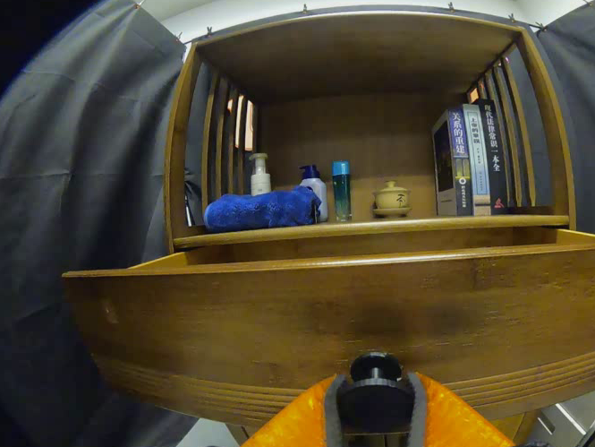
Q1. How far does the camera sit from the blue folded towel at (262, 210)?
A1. 44.0 cm.

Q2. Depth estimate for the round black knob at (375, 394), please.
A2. 9.7 cm.

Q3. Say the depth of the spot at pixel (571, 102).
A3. 70.1 cm.

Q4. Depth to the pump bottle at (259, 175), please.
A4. 66.9 cm.

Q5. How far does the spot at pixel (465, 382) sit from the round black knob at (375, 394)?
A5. 7.1 cm.

